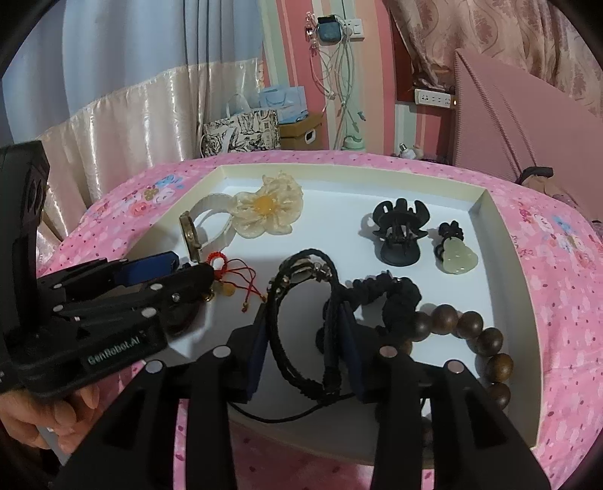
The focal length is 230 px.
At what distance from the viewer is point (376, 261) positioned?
180mm

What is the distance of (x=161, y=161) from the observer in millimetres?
523

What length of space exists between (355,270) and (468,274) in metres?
0.098

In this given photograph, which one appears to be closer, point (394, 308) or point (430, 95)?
point (394, 308)

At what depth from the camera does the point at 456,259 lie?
0.514ft

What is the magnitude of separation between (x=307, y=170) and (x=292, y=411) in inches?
9.11

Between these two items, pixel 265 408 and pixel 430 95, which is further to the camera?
pixel 430 95

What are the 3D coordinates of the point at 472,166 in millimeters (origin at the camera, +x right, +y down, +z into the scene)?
(621, -294, 642)

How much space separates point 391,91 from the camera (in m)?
0.706

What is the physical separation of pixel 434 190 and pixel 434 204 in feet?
0.056

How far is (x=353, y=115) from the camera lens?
0.822 m

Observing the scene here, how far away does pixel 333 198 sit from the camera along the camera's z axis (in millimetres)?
248

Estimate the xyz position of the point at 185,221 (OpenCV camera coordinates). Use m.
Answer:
(-0.102, -0.023, 0.183)

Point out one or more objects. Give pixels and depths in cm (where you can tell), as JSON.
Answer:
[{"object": "shallow white tray", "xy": [486, 210], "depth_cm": 17.7}, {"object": "braided black bracelet", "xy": [302, 313]}, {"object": "pale green carved pendant", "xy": [458, 256], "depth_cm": 15.7}]

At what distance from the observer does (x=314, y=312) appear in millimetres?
154

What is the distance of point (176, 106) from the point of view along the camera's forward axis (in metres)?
0.448

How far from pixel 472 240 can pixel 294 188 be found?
7.33 inches

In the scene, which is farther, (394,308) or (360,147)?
(360,147)
